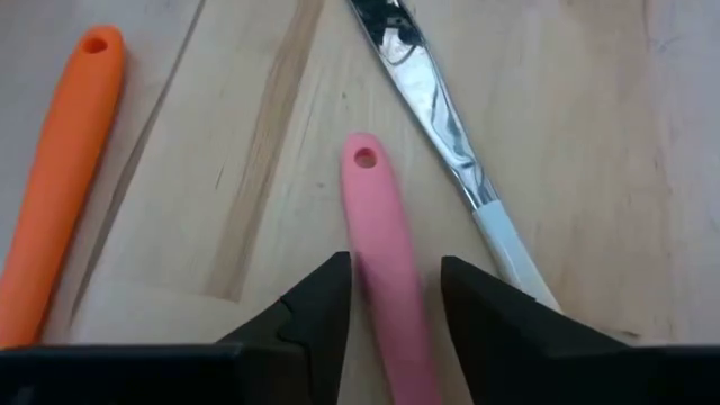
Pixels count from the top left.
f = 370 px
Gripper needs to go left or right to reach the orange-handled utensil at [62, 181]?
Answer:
Pretty sure it's left.
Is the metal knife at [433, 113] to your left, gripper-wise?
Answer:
nope
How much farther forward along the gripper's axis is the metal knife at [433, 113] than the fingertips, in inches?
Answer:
The metal knife at [433, 113] is 1 in ahead.
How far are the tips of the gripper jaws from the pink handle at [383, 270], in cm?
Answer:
I'd put it at 1 cm.
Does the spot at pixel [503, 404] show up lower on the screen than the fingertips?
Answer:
Yep.
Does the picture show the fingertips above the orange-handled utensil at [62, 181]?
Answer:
Nope.
